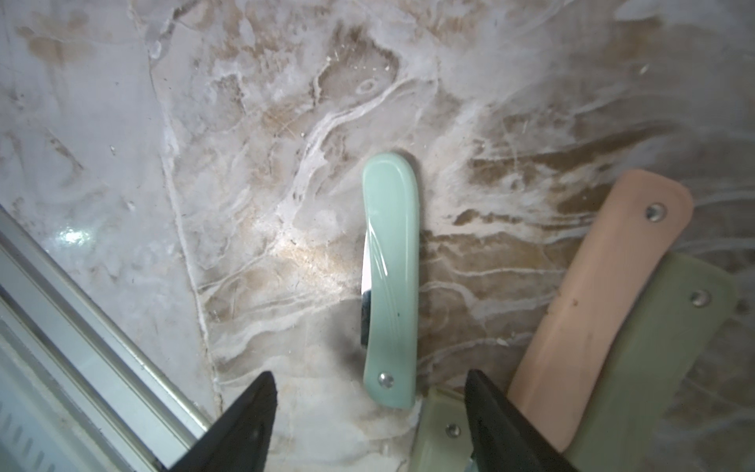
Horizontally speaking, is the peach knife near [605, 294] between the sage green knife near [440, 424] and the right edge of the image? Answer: yes
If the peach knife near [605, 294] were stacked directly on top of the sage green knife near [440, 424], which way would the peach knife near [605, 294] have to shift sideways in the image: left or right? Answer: left
